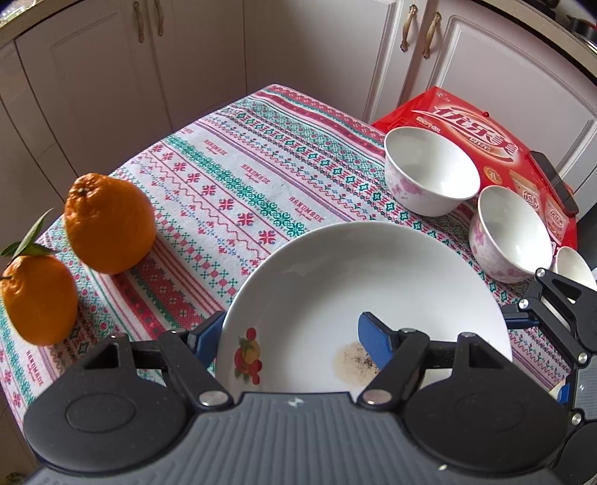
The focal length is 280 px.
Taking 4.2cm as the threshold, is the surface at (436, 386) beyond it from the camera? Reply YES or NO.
YES

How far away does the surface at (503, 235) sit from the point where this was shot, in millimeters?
259mm

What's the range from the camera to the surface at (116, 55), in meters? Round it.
0.51m

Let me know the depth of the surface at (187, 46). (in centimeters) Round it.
68cm

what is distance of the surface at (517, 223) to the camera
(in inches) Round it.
10in

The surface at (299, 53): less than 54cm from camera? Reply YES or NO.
NO

